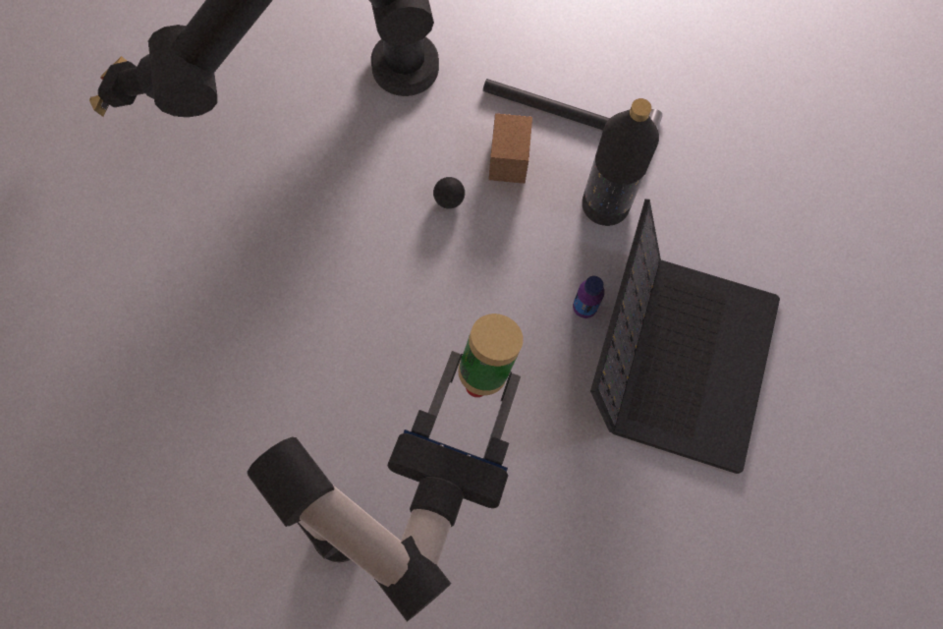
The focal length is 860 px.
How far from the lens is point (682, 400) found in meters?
1.43

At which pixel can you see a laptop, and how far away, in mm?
(684,357), 1451 mm

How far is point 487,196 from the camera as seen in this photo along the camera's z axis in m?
1.56

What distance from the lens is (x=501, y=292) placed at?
1.50m

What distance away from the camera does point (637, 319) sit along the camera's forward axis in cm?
141.8

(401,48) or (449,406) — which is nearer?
(449,406)

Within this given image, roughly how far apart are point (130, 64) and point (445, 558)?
97.9 cm

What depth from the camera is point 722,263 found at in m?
1.52

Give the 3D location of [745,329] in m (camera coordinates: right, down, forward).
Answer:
(0.468, 0.026, 1.470)

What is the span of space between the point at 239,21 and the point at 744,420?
1.02 meters

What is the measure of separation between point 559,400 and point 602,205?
0.34 meters

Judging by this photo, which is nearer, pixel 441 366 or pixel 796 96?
pixel 441 366

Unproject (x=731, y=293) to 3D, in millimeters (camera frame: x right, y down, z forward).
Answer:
(451, -37, 1492)

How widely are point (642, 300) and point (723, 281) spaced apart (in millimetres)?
175

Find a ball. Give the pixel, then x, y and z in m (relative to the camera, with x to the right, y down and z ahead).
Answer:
(449, 193), at (-0.039, -0.212, 1.500)

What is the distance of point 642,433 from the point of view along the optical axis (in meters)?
1.41

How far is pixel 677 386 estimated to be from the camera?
4.699 ft

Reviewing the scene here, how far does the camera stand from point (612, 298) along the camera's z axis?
4.912 ft

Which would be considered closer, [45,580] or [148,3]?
[45,580]
